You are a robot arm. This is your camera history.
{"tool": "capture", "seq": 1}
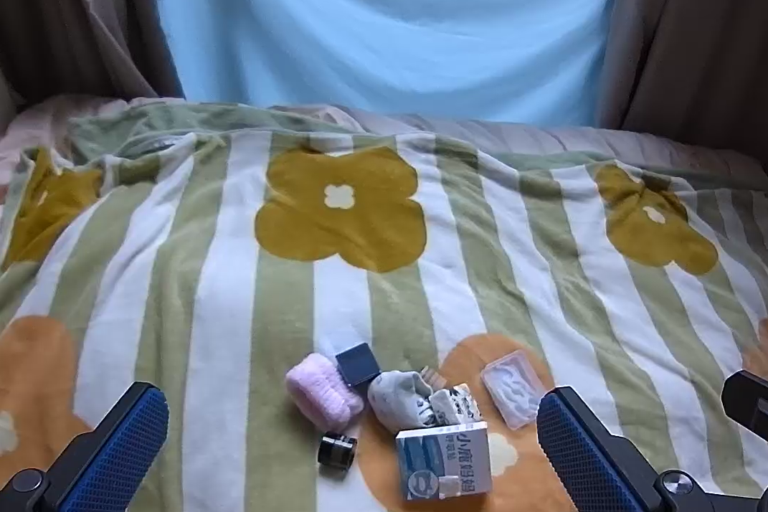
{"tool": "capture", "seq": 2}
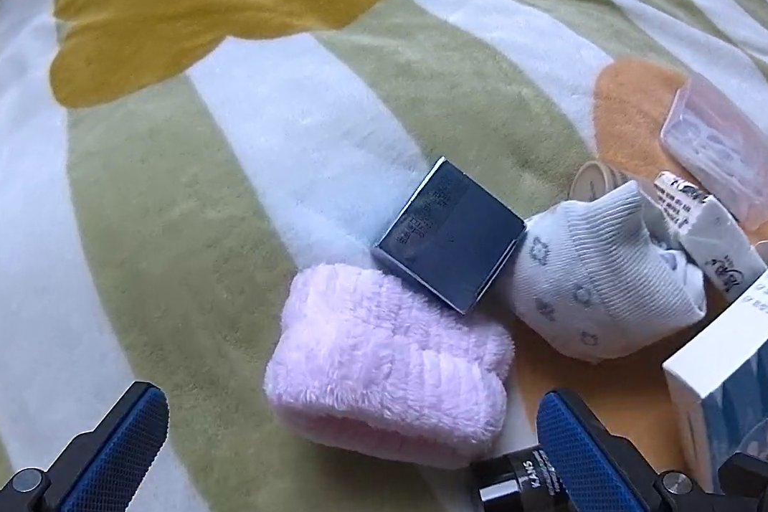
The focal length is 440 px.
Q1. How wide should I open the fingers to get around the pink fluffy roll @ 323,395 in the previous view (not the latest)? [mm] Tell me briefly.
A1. 58 millimetres wide.

